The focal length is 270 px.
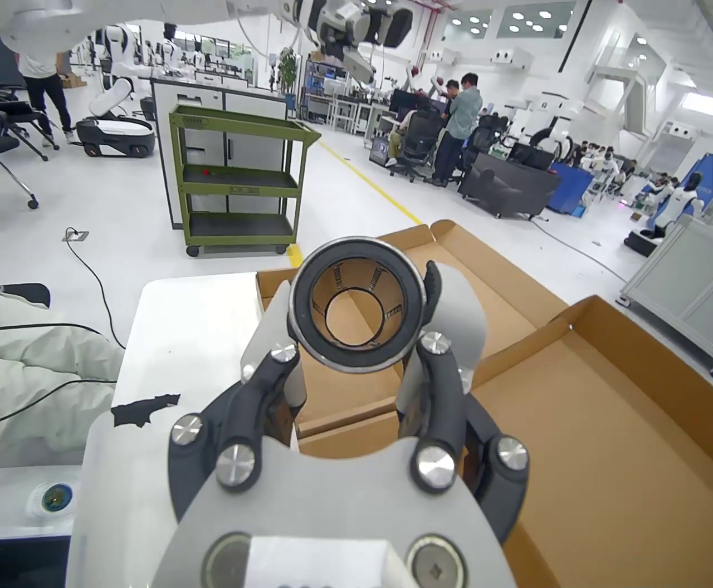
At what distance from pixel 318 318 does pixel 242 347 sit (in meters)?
0.408

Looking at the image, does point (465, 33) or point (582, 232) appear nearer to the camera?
point (582, 232)

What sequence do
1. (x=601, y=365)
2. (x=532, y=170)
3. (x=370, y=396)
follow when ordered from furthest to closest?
(x=532, y=170)
(x=370, y=396)
(x=601, y=365)

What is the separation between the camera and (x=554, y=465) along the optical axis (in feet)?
0.890

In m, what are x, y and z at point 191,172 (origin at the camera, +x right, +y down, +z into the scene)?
(-0.855, -0.604, 1.424)

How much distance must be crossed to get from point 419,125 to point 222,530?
160.23 inches

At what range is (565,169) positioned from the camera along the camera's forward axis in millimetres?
3647

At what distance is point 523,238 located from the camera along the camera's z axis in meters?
2.939

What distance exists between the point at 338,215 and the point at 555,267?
2.161 m

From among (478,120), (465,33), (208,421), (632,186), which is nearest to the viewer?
(208,421)

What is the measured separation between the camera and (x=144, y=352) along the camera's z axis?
0.423 meters

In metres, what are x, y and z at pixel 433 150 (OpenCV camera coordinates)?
(1.196, -1.903, 3.730)

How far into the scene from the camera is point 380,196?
294.9 cm

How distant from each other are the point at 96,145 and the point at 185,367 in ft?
10.881

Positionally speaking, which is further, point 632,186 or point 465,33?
point 465,33

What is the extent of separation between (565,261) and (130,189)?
13.513ft

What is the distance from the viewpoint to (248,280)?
1.954 ft

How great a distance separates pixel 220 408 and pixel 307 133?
1.492 m

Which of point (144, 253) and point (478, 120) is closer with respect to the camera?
point (144, 253)

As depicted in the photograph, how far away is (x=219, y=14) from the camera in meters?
0.359

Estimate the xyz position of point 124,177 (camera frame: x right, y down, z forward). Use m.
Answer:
(-1.936, -0.915, 2.208)

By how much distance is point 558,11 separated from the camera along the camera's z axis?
4195 millimetres

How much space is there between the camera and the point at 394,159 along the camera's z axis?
12.661 ft
